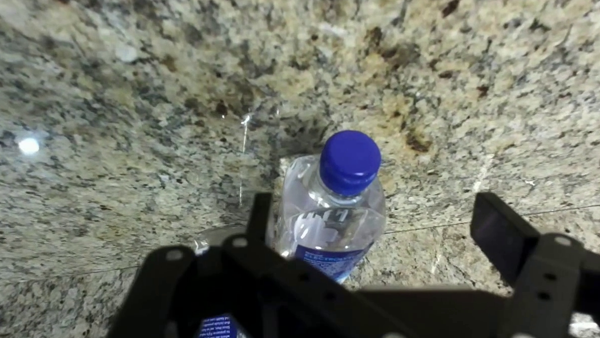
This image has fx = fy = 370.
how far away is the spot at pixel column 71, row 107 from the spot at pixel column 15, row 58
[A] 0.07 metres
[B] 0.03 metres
[B]
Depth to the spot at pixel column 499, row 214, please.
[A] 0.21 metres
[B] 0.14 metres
[B]
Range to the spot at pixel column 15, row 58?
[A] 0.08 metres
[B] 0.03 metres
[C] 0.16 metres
[C]
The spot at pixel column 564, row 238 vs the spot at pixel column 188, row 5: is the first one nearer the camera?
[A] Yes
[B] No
[A]
